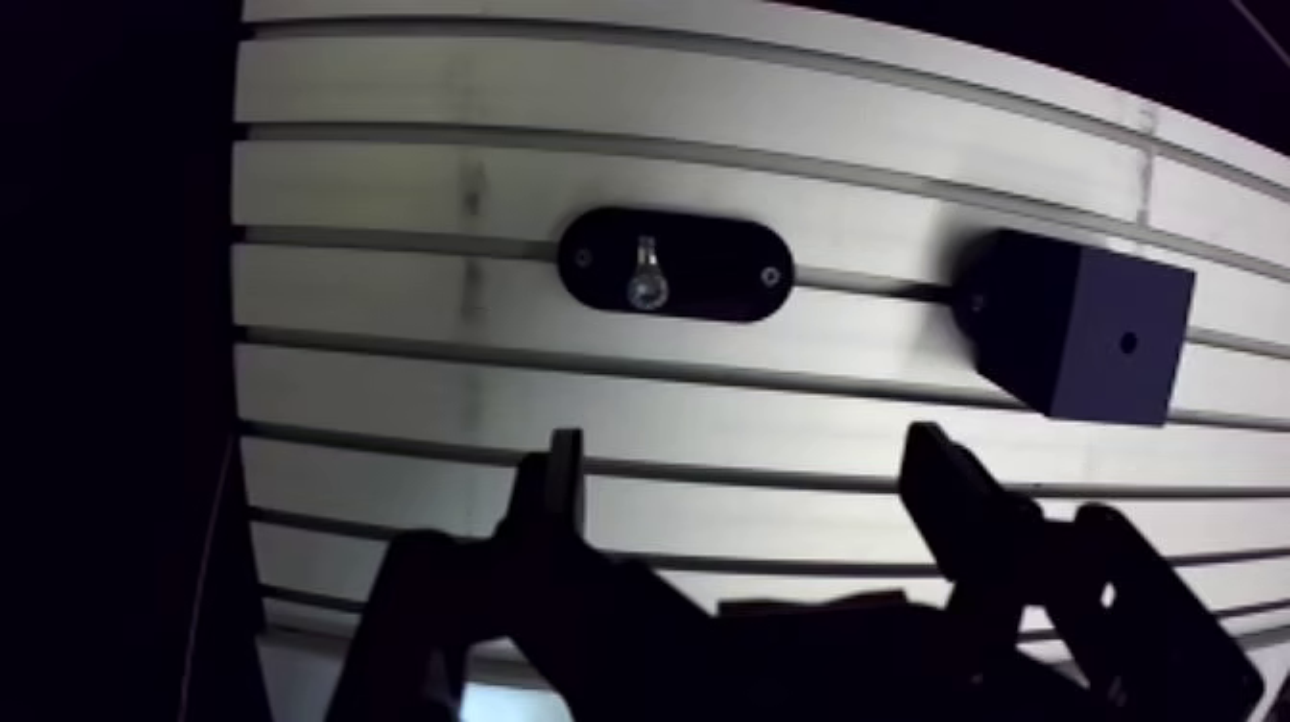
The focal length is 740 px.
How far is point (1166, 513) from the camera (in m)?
0.365
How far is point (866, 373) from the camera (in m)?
0.340
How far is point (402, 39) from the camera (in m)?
0.300
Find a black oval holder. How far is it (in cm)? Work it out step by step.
Position in the image: (722, 256)
Opposite edges: (559, 254), (793, 275)
Size in the image = sqrt((793 - 559)^2 + (275 - 254)^2) = 235 px
True size: about 10.3 cm
Depth = focal length * true size / size in the image = 740 * 10.3 / 235 = 32.4 cm
